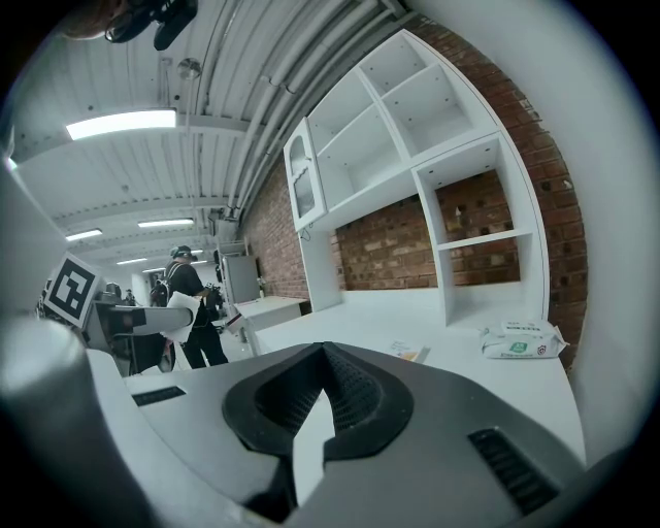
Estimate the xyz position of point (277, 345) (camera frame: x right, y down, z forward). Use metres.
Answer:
(-0.192, 0.303, 0.529)

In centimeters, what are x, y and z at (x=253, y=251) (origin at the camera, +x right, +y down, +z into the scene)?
(-145.9, -26.9, 280.4)

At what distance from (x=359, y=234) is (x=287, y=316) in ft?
3.12

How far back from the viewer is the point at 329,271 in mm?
1009

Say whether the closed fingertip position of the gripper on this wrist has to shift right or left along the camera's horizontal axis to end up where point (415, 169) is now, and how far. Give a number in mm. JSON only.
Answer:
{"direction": "right", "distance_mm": 264}

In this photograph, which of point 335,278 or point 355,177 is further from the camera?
point 335,278

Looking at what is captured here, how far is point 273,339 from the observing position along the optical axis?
23.24 inches

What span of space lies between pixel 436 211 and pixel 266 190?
2210 mm

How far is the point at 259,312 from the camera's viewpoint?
1241mm

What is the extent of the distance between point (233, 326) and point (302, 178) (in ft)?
6.24

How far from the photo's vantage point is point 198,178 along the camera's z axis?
1.95m

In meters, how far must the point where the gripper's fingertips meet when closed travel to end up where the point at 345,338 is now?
0.45

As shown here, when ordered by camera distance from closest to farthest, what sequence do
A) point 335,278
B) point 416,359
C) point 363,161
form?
point 416,359 → point 363,161 → point 335,278

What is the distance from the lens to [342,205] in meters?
0.64

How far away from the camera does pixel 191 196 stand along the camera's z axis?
7.250ft

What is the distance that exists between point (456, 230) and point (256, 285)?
2707 mm

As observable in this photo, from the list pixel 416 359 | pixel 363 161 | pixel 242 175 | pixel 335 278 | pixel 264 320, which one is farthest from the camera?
pixel 242 175

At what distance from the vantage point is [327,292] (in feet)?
3.22

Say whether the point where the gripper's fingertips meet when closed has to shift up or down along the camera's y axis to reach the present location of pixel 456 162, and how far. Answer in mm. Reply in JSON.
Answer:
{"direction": "up", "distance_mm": 356}

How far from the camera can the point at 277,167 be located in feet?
5.62

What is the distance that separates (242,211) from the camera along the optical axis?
3117 mm

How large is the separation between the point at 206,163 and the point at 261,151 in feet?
3.55

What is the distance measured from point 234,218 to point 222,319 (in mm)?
2612

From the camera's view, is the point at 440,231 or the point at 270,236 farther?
the point at 270,236

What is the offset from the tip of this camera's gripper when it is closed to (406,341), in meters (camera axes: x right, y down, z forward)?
(0.225, 0.162, 0.278)

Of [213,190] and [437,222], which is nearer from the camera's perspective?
[437,222]

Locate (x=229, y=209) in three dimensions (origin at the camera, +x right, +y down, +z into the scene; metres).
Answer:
(-1.912, -1.061, 2.595)
